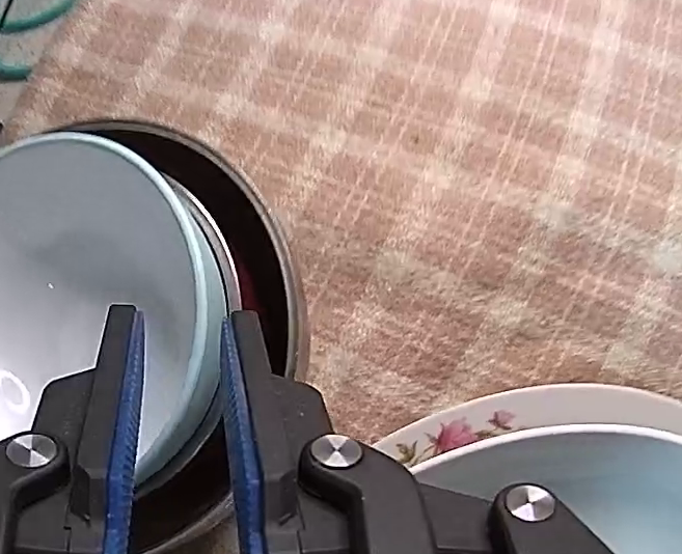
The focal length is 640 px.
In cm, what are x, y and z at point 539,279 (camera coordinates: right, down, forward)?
(7.2, 0.3, 22.3)

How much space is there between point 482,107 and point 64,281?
0.17m

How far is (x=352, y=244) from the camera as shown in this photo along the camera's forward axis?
239 mm

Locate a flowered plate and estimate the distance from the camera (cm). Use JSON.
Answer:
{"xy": [462, 417], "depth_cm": 19.4}

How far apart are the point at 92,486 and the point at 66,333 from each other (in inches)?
4.44

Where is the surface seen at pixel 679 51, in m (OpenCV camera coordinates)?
(0.147, -0.083, 0.230)

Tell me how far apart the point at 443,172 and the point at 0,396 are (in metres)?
0.17

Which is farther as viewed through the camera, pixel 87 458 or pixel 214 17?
pixel 214 17

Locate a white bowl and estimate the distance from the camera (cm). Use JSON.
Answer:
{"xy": [638, 548], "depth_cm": 18.6}

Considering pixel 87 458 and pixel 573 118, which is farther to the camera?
pixel 573 118

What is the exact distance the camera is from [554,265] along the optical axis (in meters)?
0.22

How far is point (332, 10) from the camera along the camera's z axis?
0.872 feet

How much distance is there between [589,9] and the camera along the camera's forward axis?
24.2cm

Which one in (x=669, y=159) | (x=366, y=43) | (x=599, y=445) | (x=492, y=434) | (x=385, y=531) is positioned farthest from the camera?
(x=366, y=43)

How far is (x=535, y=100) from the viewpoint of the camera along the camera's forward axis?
238mm

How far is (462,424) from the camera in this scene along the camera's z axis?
0.19m

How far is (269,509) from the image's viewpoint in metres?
0.08

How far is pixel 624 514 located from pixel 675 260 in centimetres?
8.9

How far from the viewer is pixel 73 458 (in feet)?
0.26
